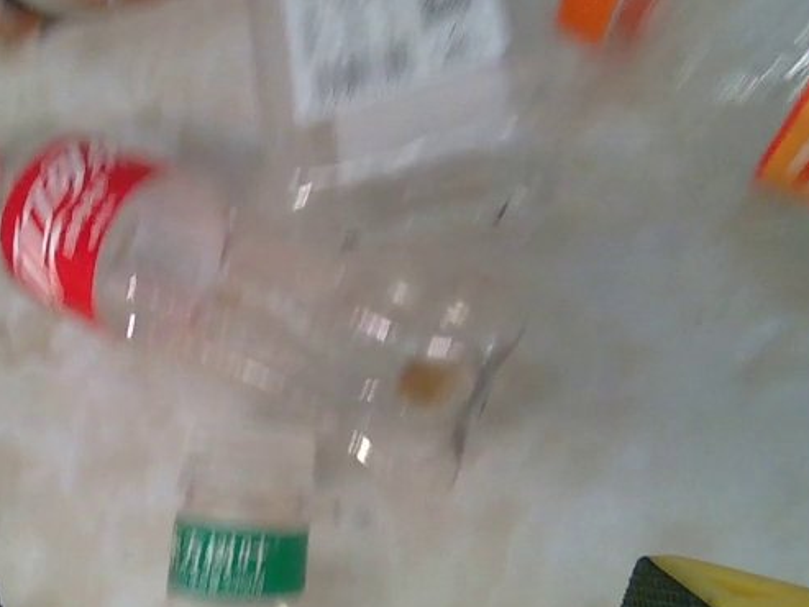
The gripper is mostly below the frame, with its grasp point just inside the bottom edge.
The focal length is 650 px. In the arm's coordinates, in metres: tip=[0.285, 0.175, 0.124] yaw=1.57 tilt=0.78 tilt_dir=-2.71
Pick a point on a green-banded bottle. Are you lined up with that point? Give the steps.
Green-banded bottle: pixel (235, 560)
Going straight down, the gripper lands at: (453, 543)
Error right in the picture ≈ -0.049 m
Error up in the picture ≈ -0.002 m
Picture right, in the arm's axes = (cos(yaw), sin(yaw)) = (cos(1.57), sin(1.57)) = (0.001, 1.000)
Picture up, in the arm's axes = (-sin(yaw), cos(yaw)) = (-1.000, 0.001)
Move = error right * picture right + error up * picture up = -0.049 * (0.001, 1.000) + (-0.002) * (-1.000, 0.001) = (0.002, -0.049) m
New position = tip + move = (0.285, 0.175) + (0.002, -0.049) = (0.287, 0.126) m
Length of the move = sqrt(0.002^2 + (-0.049)^2) = 0.049 m
Lined up (within 0.02 m)? 0.049 >= 0.02, so no
